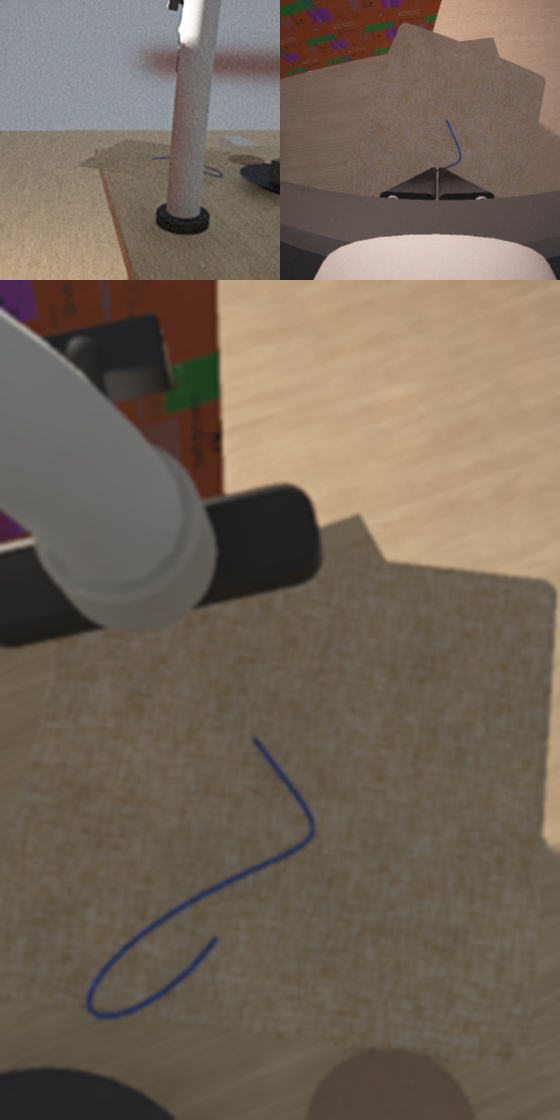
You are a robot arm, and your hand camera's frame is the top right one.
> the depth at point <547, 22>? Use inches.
Somewhere near 49.7 inches.
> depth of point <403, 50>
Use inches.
14.4 inches from the camera.
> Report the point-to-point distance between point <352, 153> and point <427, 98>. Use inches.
That's roughly 6.5 inches.
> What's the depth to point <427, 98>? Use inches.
Estimated at 14.6 inches.
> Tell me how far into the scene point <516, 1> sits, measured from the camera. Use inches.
It's roughly 48.8 inches from the lens.
